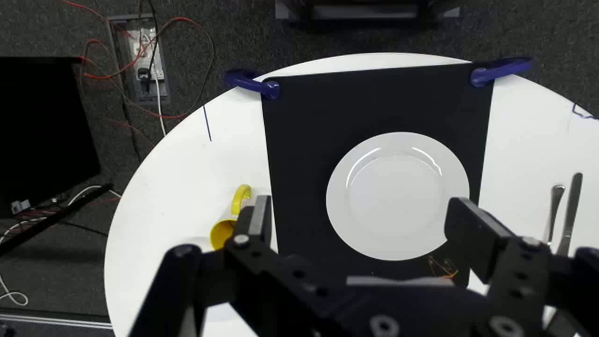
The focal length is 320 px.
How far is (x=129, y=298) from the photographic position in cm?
75.0

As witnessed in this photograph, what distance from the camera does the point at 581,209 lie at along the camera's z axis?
554 mm

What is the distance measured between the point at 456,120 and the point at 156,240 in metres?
0.63

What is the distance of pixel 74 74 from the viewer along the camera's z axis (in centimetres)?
135.5

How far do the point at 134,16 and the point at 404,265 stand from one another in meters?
1.31

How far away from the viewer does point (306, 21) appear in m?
1.18

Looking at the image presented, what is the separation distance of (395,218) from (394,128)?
16.7 centimetres

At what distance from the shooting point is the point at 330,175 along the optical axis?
585 mm

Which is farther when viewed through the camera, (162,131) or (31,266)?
(31,266)

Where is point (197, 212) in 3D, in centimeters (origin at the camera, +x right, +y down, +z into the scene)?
(-19.6, 8.9, 64.7)

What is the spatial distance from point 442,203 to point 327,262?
24.6cm

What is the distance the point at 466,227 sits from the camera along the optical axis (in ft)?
0.46

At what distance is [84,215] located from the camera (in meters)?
1.61

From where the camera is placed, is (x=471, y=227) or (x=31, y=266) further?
(x=31, y=266)

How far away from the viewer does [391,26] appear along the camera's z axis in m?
1.16

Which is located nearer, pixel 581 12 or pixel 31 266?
pixel 581 12

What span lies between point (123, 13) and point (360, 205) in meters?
1.24

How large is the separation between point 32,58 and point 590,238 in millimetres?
1676

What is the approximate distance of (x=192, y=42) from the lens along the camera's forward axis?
1.26 meters

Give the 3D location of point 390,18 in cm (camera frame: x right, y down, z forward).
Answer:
(34.2, -53.3, 114.4)

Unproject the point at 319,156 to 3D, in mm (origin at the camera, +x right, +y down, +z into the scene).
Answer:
(44, -21, 575)

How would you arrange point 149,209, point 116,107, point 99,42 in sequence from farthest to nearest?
1. point 116,107
2. point 99,42
3. point 149,209

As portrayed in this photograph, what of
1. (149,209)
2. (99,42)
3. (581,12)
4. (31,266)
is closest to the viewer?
(149,209)
